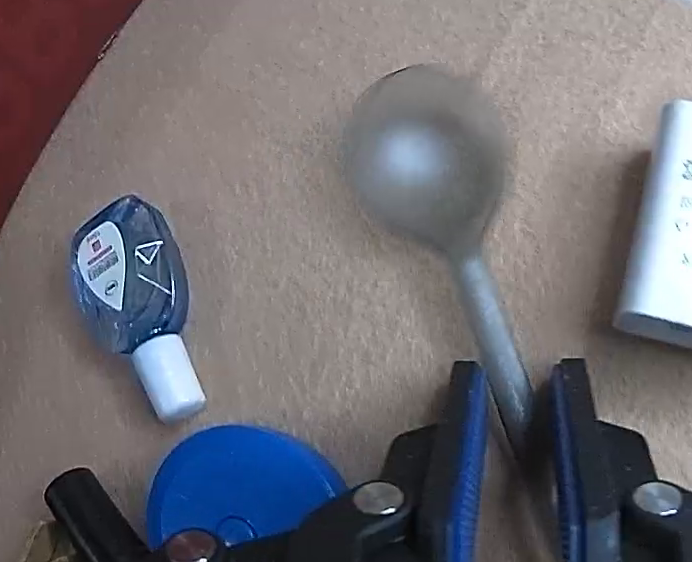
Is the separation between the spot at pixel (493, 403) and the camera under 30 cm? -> yep
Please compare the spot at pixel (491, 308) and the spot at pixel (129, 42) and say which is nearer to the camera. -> the spot at pixel (491, 308)
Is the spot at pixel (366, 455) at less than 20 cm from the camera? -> yep
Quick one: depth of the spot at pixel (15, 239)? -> 18.4 cm
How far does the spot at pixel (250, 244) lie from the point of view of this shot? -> 15.5 cm
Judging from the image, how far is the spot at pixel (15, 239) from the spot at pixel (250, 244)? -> 9.1 cm
